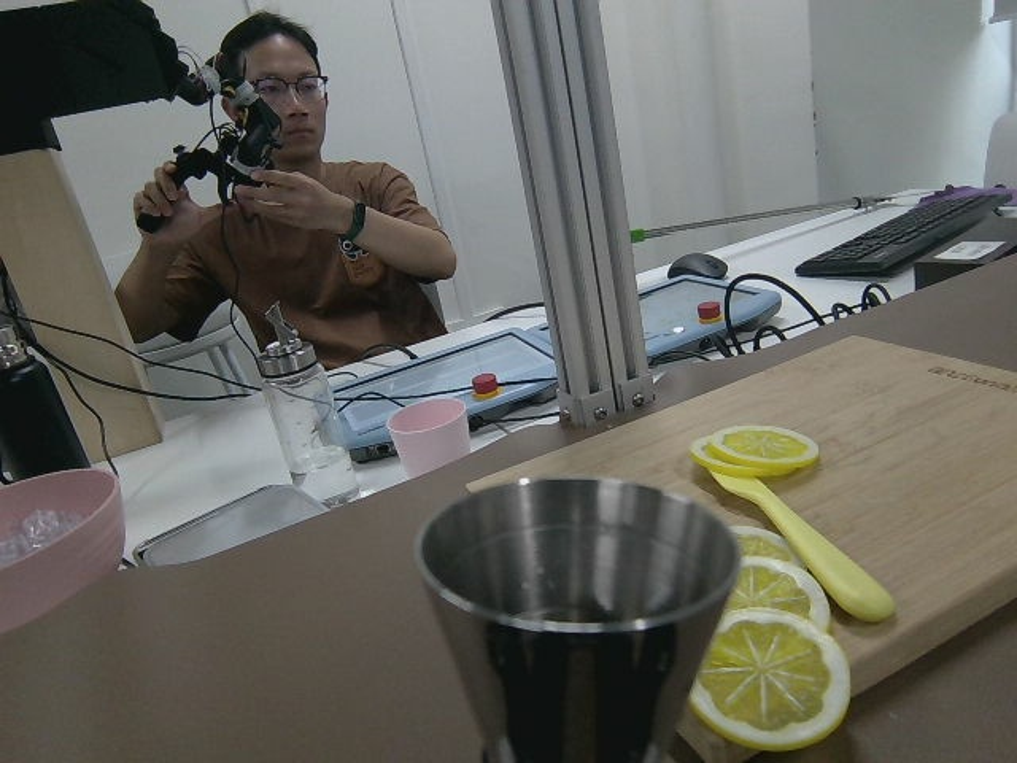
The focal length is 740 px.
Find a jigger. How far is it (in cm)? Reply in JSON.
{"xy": [580, 592], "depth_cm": 18.7}
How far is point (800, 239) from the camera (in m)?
1.383
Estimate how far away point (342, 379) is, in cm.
109.0
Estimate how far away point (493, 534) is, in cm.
19.0
